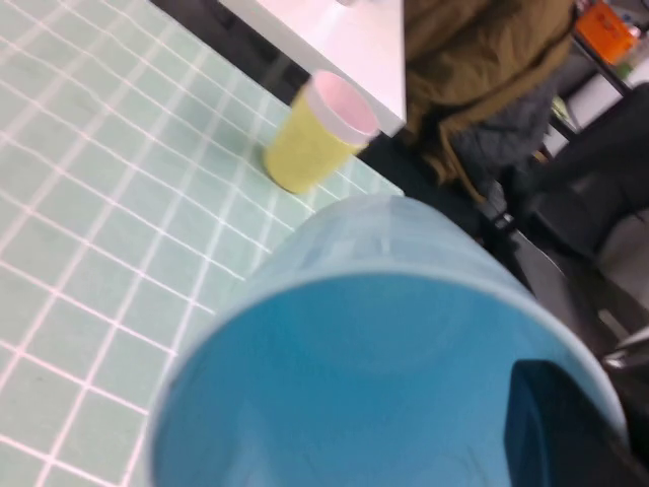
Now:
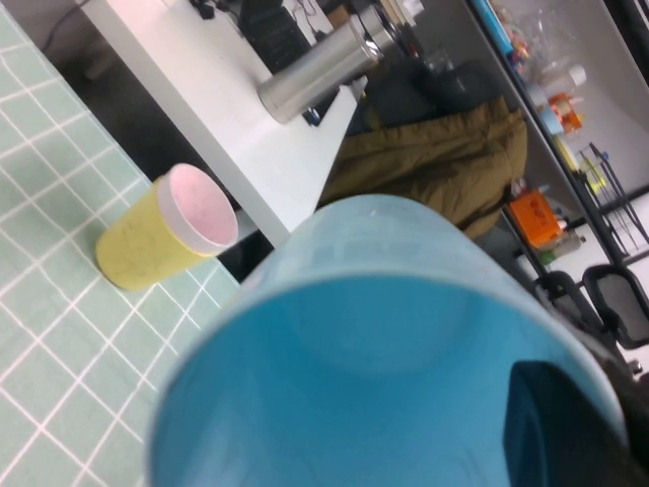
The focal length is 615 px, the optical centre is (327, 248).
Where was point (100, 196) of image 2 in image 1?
[248, 120]
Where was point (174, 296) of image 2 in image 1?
[333, 192]
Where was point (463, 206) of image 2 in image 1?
[534, 40]
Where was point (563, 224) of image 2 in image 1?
[635, 31]
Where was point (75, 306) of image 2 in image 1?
[270, 213]
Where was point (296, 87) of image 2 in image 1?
out of view
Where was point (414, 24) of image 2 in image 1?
out of view
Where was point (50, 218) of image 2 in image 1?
[224, 148]
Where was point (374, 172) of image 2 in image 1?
[436, 31]
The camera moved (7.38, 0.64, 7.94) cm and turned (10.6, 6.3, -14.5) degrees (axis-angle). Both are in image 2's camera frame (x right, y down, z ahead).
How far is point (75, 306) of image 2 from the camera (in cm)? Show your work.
Same point in image 1: (270, 213)
Lens distortion: small
With the camera's turn undone = (270, 213) rotated by (-10.6, -6.3, 14.5) degrees = (197, 304)
Shift in x = 197 − 75 = 122 px
Pixels from centre = 197 − 327 = -130 px
Depth = (focal length × move right − pixels from centre × move ahead) / shift = (615 × 7.38 − (-130) × 7.94) / 122 = (4538.7 − (-1032.2)) / 122 = 5570.9 / 122 = 45.7 cm
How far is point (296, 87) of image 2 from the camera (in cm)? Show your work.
Same point in image 1: out of view, so can't triangulate
Depth by eye ≈ 103.1 cm
